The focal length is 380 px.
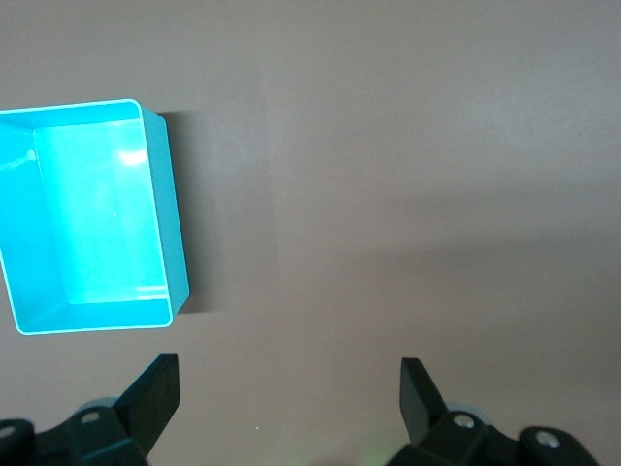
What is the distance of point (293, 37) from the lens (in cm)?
56.5

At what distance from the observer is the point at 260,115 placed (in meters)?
0.588

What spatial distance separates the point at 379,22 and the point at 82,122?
1.587ft

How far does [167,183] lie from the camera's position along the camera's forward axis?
578mm

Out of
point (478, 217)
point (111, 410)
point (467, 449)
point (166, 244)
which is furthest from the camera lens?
point (478, 217)

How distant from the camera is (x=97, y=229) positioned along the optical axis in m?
0.631

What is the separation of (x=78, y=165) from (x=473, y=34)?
25.79 inches

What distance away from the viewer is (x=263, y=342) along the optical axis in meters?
0.657

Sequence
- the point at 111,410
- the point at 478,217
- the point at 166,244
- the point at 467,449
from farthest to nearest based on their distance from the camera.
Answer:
the point at 478,217 → the point at 166,244 → the point at 111,410 → the point at 467,449

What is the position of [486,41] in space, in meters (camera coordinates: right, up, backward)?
(0.258, 0.292, -0.556)

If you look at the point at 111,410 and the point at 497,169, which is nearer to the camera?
the point at 111,410

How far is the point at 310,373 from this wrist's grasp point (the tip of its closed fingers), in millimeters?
532

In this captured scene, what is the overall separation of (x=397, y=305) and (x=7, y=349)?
2.305ft

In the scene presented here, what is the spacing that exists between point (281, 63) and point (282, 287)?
1.171ft

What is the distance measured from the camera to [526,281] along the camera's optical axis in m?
0.621

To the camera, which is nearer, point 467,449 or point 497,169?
point 467,449

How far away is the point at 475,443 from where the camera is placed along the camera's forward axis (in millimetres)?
96

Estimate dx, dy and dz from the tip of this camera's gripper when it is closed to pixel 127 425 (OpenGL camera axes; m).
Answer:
(-0.046, 0.005, 0.051)

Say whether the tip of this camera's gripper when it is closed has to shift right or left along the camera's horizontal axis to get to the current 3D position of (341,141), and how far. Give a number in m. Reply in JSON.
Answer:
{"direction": "right", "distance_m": 0.053}

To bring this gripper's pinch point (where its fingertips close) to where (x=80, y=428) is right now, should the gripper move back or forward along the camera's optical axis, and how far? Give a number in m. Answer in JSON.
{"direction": "back", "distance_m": 0.064}

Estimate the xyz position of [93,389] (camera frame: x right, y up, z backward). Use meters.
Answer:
(-0.405, -0.281, -0.685)

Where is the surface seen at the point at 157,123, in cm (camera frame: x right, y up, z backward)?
(-23.4, 17.0, -56.2)

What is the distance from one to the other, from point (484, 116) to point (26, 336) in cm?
86.6

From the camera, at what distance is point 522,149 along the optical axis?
0.583m

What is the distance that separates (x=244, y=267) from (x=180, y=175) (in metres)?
0.182

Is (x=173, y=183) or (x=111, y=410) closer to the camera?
(x=111, y=410)

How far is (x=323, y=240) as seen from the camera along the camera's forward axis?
24.41 inches
